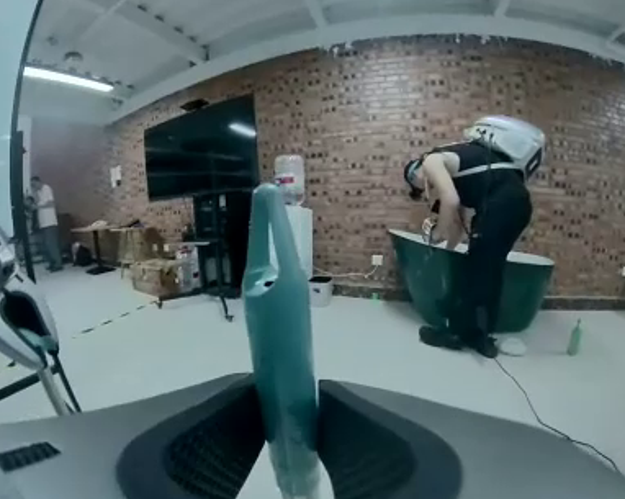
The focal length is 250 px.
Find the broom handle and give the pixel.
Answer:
[282, 316]

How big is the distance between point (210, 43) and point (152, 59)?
0.793 metres

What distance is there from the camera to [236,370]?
1.199 metres

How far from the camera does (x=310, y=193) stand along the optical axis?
2.273 m

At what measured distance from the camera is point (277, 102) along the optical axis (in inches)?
86.76

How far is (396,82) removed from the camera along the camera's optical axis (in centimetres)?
188.1

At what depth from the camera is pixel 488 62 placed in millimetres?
1616

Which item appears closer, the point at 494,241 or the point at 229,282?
the point at 494,241

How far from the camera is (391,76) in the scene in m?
1.880

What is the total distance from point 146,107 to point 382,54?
3009mm

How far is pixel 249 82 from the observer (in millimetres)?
2242

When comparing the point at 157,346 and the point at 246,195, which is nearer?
the point at 157,346

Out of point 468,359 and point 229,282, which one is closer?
point 468,359

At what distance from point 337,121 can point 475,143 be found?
4.129 ft

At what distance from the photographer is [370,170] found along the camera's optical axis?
208.7cm

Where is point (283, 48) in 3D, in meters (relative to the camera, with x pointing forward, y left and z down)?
(2.078, 0.255, -2.019)

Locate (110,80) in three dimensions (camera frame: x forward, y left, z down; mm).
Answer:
(2435, 2783, -2407)

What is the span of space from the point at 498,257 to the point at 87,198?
559.7cm
